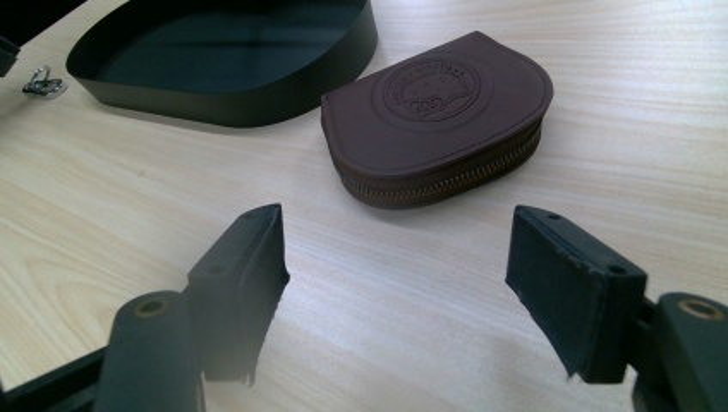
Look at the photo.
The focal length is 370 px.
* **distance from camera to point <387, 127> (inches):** 7.0
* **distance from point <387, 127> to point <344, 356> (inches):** 4.0
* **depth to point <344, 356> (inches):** 5.8
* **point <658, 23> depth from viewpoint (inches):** 8.3
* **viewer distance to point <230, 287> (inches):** 2.7
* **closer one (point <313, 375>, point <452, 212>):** point <313, 375>
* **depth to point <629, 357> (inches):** 2.7
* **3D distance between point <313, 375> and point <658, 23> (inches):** 10.3
